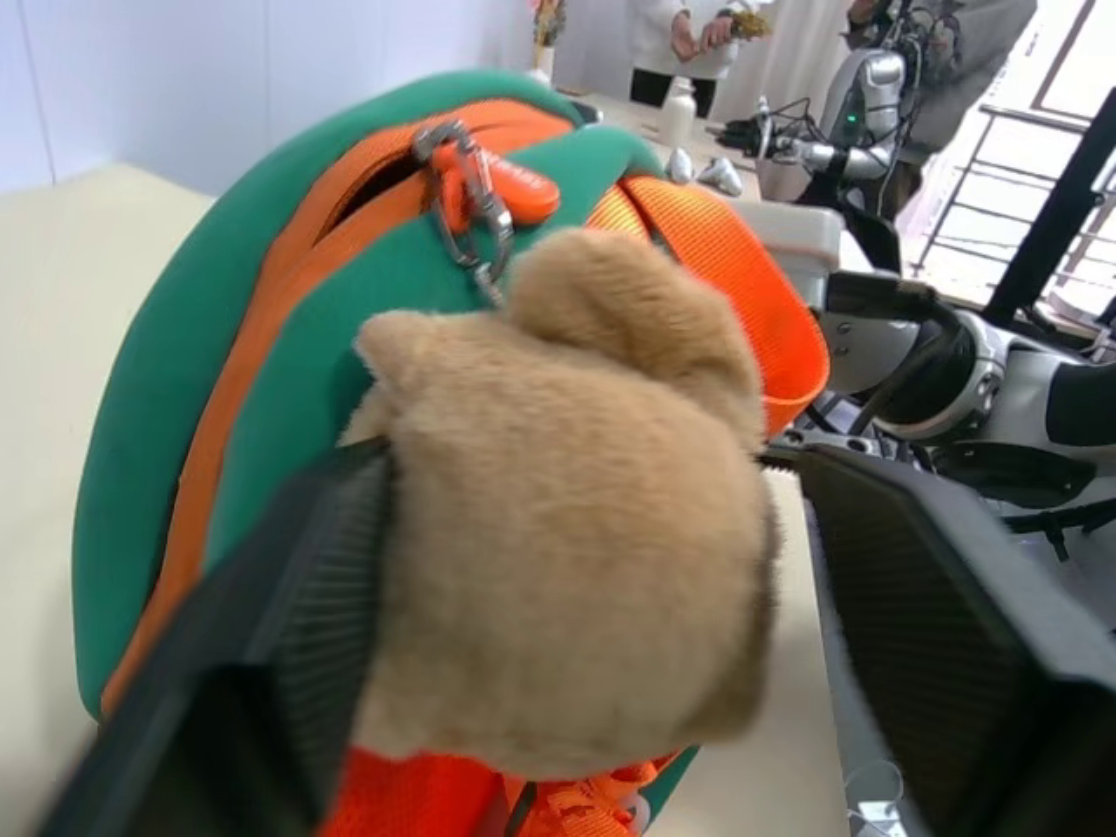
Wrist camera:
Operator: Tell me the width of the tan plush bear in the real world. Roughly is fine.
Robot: It's about 5 centimetres across.
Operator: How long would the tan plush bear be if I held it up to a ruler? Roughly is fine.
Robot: It comes to about 7 centimetres.
